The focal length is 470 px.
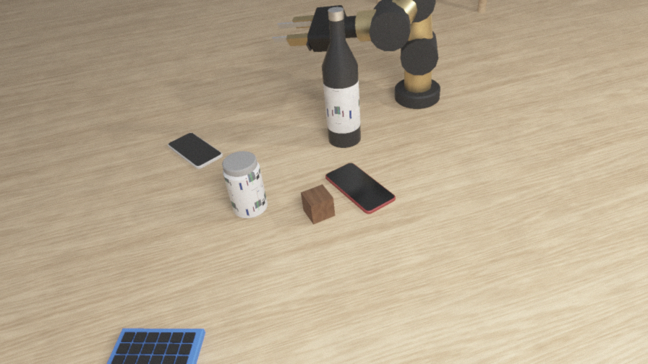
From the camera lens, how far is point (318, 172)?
1006 mm

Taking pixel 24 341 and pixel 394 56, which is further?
pixel 394 56

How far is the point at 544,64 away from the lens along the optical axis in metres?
1.30

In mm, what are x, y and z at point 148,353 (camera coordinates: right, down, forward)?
(-255, 249, 682)

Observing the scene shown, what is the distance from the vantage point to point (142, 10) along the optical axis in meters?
1.98

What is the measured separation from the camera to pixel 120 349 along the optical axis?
0.69 meters

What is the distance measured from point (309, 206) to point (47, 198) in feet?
1.95

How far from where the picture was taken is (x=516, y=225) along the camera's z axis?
0.84 metres

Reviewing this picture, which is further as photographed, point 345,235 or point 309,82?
point 309,82

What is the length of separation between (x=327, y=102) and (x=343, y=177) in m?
0.17

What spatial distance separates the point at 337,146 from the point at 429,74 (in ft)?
0.99

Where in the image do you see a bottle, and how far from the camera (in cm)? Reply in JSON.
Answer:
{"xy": [340, 86], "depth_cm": 97.2}

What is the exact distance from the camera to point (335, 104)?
1002 mm

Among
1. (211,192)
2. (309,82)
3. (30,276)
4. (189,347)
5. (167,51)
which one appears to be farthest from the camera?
(167,51)

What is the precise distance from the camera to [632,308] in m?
0.69

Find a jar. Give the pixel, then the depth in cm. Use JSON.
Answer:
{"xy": [244, 184], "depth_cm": 85.4}

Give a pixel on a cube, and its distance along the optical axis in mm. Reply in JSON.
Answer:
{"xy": [317, 204], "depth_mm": 860}

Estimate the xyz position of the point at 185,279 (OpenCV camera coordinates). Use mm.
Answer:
(-238, 168, 806)

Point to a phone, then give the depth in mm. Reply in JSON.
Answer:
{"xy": [194, 150], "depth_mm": 1100}

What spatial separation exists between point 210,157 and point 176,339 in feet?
1.56

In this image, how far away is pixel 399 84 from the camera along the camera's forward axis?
121.0 centimetres
